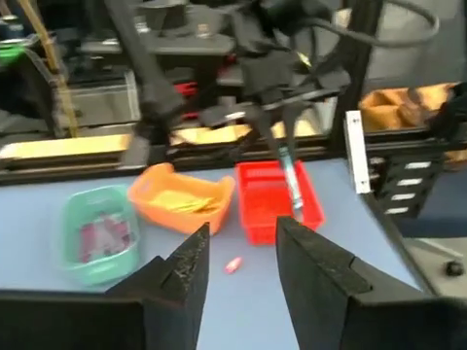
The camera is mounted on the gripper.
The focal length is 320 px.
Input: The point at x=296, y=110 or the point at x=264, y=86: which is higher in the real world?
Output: point at x=264, y=86
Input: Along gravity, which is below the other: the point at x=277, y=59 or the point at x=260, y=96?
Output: point at x=260, y=96
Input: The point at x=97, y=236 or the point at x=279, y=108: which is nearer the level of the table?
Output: point at x=97, y=236
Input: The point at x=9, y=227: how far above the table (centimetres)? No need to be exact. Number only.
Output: 0
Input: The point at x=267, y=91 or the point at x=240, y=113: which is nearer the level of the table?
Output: point at x=240, y=113
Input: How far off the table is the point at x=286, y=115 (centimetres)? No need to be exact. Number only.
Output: 20
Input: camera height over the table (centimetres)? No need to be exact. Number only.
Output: 38
